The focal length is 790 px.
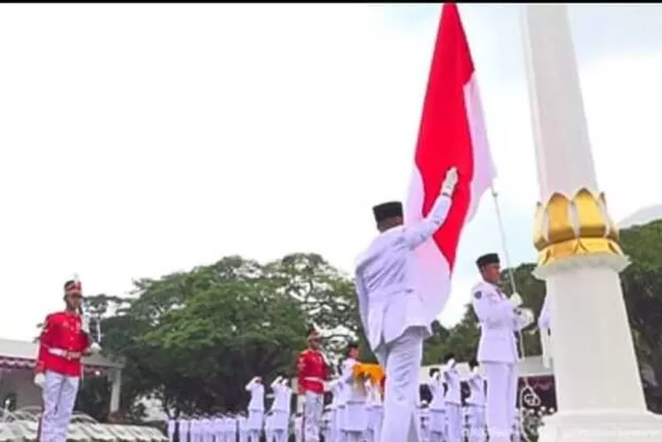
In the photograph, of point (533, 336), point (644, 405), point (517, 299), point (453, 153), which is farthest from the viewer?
point (533, 336)

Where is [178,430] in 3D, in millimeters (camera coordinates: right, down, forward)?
(-5170, 7089, 26875)

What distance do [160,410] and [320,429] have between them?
26.3m

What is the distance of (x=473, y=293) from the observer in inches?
233

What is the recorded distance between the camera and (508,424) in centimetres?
562

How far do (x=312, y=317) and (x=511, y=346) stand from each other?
26917 millimetres

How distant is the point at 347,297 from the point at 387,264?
28.9 m

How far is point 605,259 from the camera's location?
8.25ft

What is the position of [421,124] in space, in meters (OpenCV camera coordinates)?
(0.45, -0.48, 3.95)

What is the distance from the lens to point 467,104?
3980 millimetres

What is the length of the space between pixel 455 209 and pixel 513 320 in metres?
2.17

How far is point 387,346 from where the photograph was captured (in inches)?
162

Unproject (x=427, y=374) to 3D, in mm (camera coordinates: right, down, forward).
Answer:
(2809, 4450, 23000)

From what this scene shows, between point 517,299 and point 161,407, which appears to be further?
point 161,407

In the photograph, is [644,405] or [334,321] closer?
[644,405]

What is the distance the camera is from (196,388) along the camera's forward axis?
3228 cm

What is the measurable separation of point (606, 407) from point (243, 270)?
104 feet

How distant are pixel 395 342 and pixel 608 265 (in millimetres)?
1719

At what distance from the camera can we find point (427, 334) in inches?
163

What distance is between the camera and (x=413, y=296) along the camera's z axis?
4.13 m

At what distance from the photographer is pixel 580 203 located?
255 cm

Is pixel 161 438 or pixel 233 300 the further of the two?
pixel 233 300

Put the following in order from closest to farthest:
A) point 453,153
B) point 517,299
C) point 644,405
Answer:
point 644,405 → point 453,153 → point 517,299
